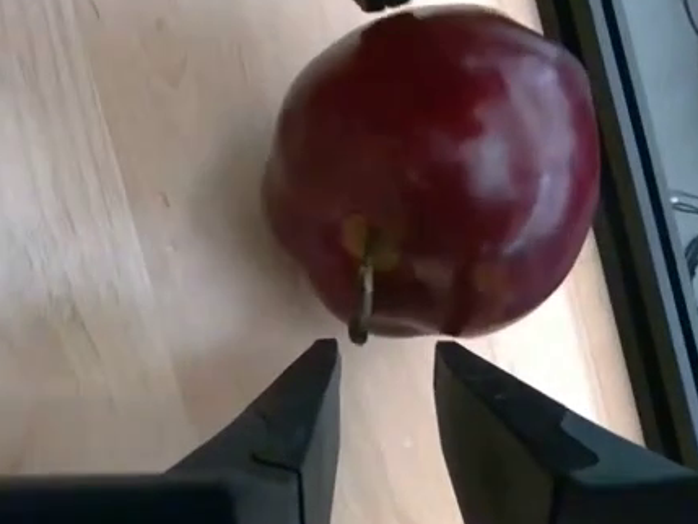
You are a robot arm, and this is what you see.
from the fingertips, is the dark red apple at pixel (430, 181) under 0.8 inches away no
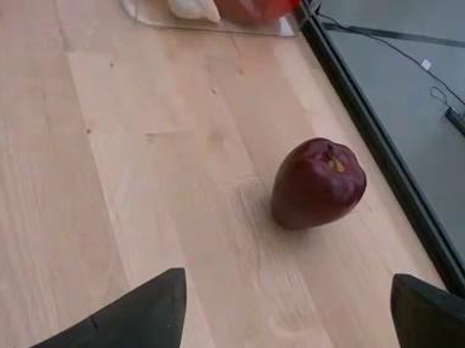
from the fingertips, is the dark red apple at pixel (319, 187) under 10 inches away yes
